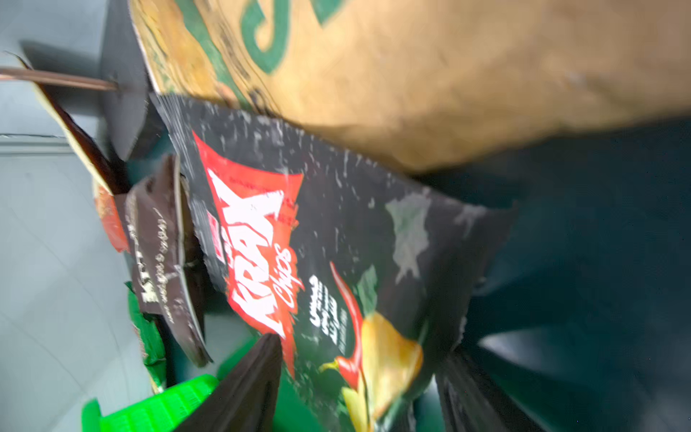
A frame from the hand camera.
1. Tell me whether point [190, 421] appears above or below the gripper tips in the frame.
below
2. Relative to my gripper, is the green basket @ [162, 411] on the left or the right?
left
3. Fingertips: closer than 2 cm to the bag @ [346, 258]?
no
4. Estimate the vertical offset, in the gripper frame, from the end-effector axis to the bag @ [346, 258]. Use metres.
up 0.030
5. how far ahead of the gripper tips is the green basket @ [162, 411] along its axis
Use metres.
0.055
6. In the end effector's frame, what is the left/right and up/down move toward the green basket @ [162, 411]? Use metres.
left 0.173; down 0.159
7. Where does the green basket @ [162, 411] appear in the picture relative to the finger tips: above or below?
below
